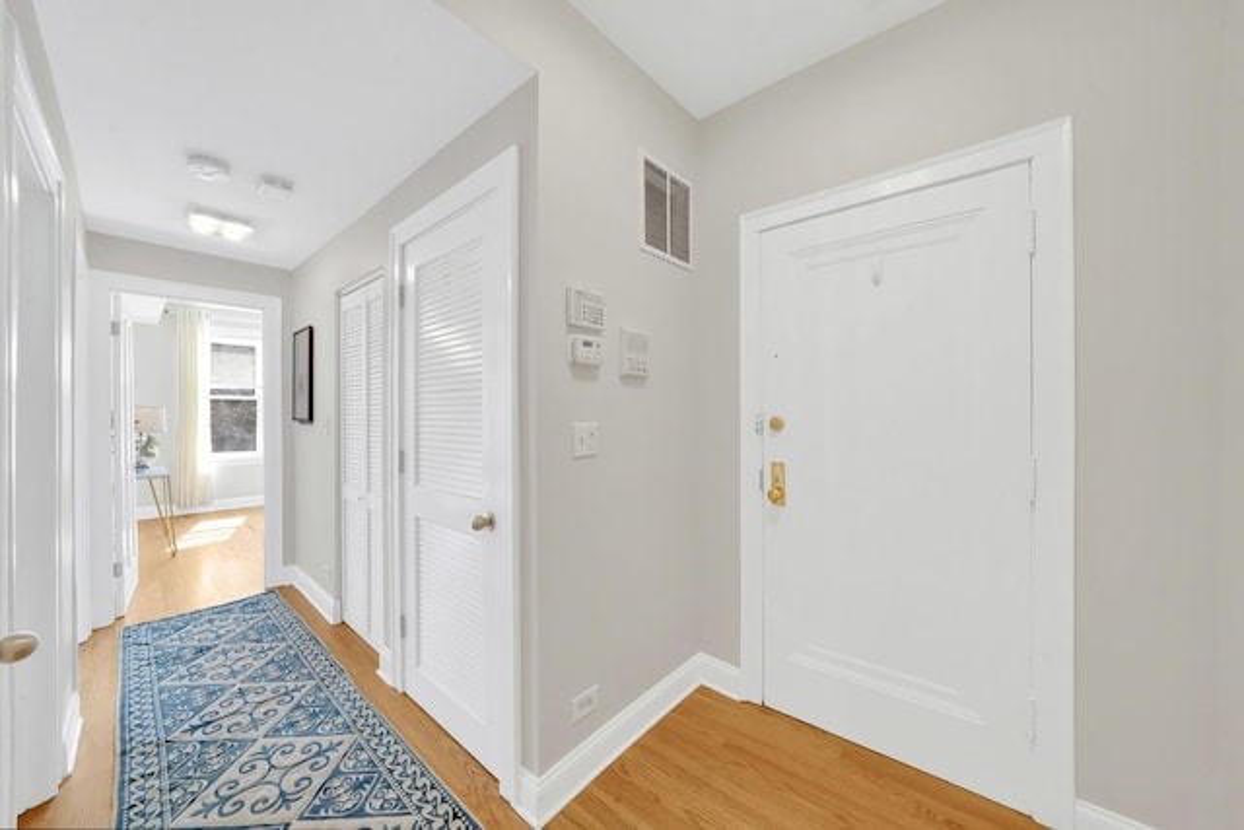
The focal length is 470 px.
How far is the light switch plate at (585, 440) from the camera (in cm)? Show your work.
Endpoints: (585, 421), (585, 458)
Actual size ≈ 12.0 cm
Size in pixels = 458 − 421 = 37 px
Depth = focal length × actual size / size in pixels = 470 × 12.0 / 37 = 152.4 cm
